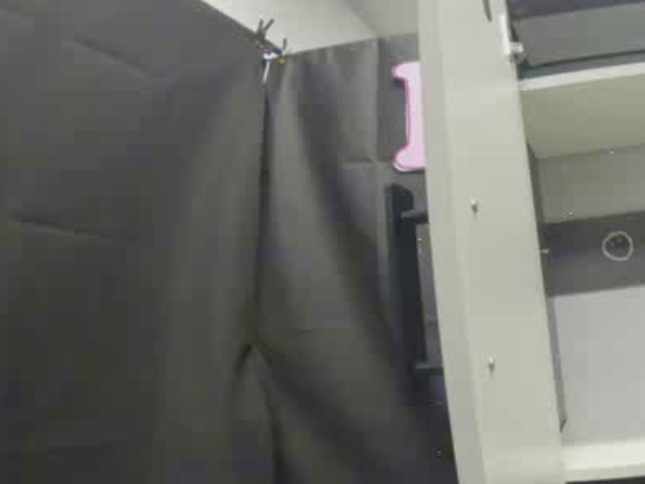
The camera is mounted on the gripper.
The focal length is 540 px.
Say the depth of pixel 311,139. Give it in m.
about 1.27 metres
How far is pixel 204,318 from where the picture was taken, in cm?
about 108 centimetres
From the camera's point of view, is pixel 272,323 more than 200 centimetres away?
no
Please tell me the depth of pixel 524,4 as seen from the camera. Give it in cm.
about 58 centimetres
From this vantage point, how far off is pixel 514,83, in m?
about 0.51 metres
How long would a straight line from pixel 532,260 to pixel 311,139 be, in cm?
about 90 centimetres
